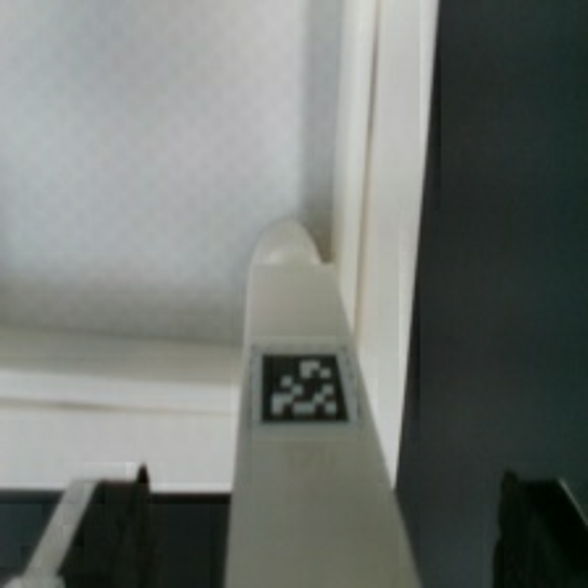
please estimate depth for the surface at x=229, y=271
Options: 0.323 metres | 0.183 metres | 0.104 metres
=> 0.183 metres
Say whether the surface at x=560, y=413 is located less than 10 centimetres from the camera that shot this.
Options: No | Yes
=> No
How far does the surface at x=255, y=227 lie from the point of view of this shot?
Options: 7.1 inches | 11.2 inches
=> 7.1 inches
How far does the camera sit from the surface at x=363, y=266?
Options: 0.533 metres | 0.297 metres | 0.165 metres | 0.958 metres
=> 0.165 metres
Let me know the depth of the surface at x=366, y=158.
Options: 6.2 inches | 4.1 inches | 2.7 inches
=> 6.2 inches
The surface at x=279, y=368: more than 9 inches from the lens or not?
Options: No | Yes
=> No
